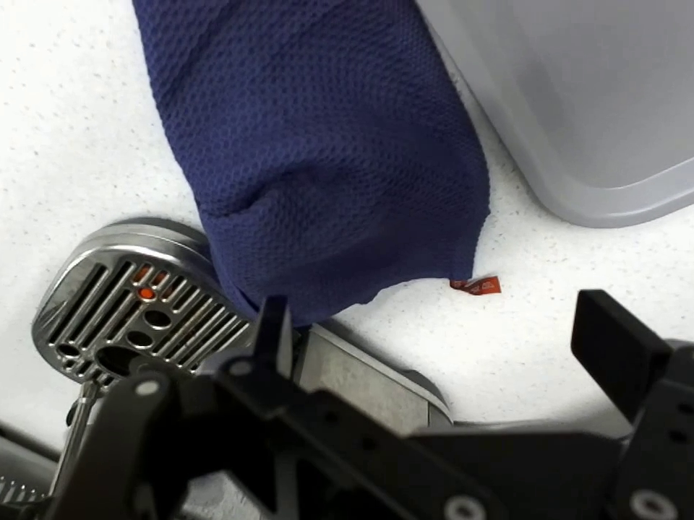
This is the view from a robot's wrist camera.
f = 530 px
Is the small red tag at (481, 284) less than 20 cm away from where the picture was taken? nope
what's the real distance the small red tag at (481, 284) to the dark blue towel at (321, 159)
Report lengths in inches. Somewhere around 6.9 in.
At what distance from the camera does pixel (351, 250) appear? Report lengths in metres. The depth is 0.296 m.
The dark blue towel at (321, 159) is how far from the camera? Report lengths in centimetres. Roughly 25.5 cm from the viewpoint.
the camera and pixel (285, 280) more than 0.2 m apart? yep
